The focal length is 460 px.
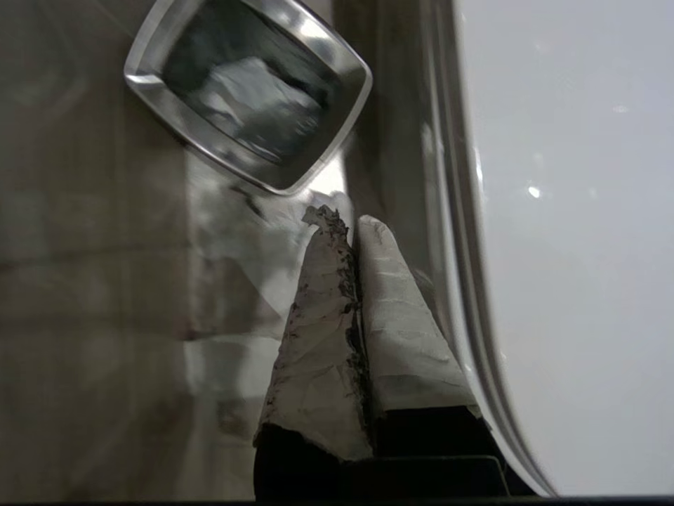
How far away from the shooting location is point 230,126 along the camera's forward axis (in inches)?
19.54

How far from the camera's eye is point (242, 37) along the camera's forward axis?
19.19 inches

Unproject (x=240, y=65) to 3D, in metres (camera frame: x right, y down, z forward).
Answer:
(-0.106, -0.204, 0.494)

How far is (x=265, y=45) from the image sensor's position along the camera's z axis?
0.490 m

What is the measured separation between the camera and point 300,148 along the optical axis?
485 mm

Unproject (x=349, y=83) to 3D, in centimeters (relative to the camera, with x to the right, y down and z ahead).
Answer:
(1.3, -17.7, 48.0)

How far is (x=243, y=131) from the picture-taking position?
0.497 meters

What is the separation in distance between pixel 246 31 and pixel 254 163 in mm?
141

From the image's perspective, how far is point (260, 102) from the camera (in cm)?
49.9

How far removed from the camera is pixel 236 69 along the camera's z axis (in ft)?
1.621

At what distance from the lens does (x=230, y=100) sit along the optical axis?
1.631 ft

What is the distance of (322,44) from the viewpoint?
18.98 inches

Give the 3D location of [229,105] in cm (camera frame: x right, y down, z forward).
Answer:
(-11.9, -16.3, 49.7)
